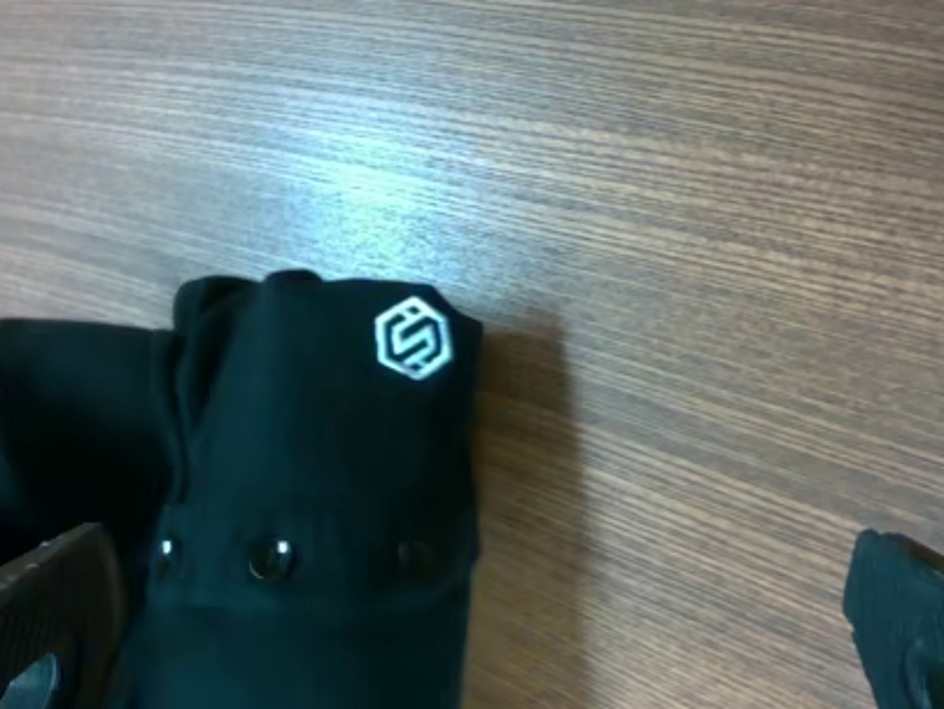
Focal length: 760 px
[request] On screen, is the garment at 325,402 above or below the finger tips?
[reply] above
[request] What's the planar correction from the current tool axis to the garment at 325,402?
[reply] left: 4.8 centimetres; down: 4.3 centimetres
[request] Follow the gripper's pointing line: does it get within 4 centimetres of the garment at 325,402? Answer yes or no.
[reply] no
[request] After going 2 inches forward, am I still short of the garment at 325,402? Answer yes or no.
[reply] yes
